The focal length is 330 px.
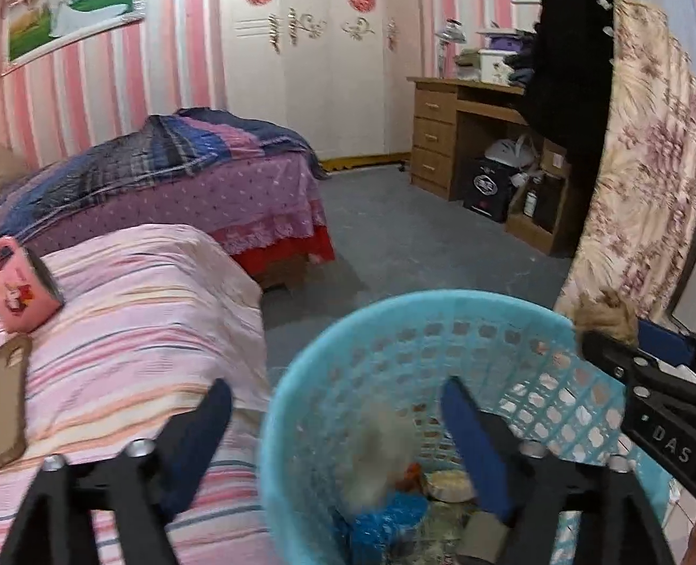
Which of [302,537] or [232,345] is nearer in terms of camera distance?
[302,537]

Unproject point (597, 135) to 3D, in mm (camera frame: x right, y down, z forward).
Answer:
(890, -532, 840)

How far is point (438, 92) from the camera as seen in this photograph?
5.350 ft

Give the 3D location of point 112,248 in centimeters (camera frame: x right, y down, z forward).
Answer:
(-27.9, -4.4, 32.1)

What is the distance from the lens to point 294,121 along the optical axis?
6.798 ft

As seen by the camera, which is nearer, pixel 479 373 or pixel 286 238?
pixel 479 373

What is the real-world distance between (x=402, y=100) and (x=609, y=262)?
2.292 m

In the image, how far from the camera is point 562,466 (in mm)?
62

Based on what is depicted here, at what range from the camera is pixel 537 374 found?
239mm

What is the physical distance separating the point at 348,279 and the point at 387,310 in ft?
3.097

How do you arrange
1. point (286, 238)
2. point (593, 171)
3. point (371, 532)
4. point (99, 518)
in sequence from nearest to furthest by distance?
point (99, 518)
point (371, 532)
point (286, 238)
point (593, 171)

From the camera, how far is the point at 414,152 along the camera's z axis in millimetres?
2004

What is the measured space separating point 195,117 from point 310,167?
143.6 cm

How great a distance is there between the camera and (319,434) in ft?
0.668

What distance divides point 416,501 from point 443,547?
2.47 inches

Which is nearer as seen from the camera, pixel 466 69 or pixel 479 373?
pixel 479 373

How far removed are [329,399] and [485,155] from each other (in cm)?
192.5

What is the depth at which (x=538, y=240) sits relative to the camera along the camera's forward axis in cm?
137.5

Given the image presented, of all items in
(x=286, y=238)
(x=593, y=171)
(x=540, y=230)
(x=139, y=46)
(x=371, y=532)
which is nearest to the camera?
(x=371, y=532)

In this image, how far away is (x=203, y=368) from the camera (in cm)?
20.7

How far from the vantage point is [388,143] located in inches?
97.89

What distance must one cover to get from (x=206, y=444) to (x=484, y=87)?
1790 mm

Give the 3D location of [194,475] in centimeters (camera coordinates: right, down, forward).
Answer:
(-3.8, 4.8, 6.7)
